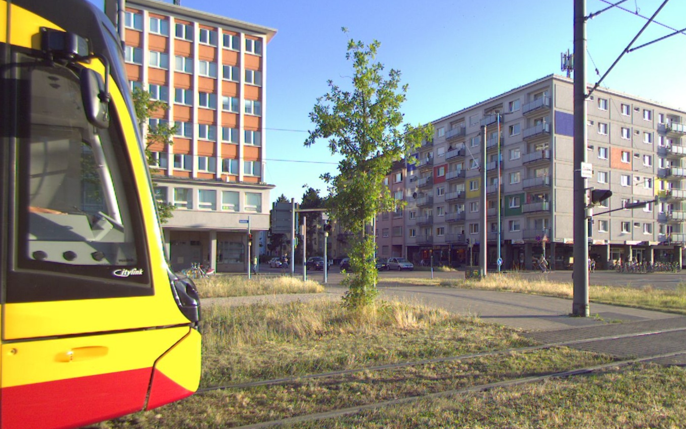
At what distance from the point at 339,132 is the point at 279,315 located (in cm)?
403

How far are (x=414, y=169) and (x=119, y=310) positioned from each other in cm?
7600

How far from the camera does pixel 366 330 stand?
9151mm

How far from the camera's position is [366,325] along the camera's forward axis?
935cm

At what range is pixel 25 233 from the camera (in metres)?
3.71

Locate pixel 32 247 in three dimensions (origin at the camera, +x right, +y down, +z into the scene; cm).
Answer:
(-209, 22, 355)

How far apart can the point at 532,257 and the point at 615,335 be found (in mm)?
54073

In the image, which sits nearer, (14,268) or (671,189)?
(14,268)

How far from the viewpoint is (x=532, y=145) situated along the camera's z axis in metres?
57.1

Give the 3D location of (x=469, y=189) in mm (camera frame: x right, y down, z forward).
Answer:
(17139, -3203, 65780)

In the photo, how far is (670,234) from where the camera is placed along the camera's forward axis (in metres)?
61.8

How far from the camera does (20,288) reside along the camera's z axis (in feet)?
11.0

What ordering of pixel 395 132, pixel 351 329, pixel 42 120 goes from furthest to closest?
pixel 395 132 > pixel 351 329 > pixel 42 120

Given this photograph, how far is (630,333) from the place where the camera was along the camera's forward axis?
8603 mm

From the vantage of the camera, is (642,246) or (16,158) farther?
(642,246)

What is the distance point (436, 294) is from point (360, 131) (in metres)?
6.43

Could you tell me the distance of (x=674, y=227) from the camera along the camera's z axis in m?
64.0

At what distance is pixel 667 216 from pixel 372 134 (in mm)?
66609

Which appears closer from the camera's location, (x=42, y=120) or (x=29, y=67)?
(x=29, y=67)

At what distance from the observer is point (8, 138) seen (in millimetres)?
5211

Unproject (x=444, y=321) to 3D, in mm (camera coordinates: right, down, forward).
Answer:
(2105, 2125, 9973)

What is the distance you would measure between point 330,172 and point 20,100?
23.4ft

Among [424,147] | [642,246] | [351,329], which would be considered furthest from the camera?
[424,147]
